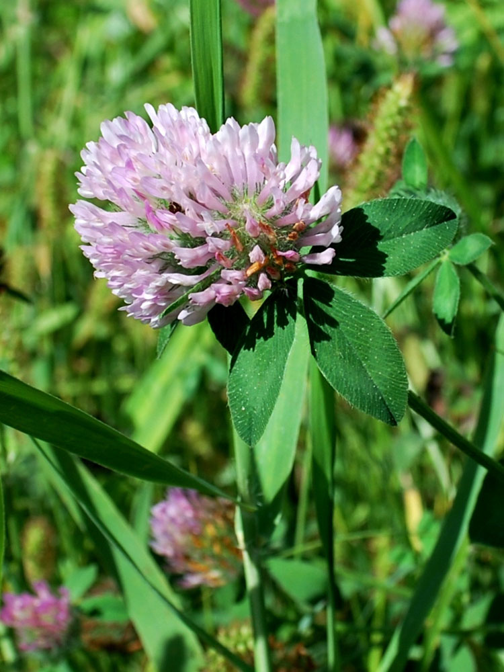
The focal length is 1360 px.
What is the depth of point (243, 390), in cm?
15.4
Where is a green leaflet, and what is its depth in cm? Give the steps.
Pixel: (261, 363)
Edges: (241, 437), (287, 285)
Apparent span = √((287 − 241)² + (437 − 285)²) = 159 px
Actual span ≈ 1.8 cm
Distance from the camera = focal length × actual span ÷ apparent span = 1360 × 1.8 ÷ 159 = 15.4 cm
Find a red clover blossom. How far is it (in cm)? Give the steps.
Pixel: (199, 213)
Edges: (72, 209), (340, 217)
Apparent span = √((340 − 72)² + (217 − 209)²) = 268 px
Actual span ≈ 3.0 cm
Distance from the camera = focal length × actual span ÷ apparent span = 1360 × 3.0 ÷ 268 = 15.2 cm
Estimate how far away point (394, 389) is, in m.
0.149
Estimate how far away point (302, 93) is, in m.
0.185
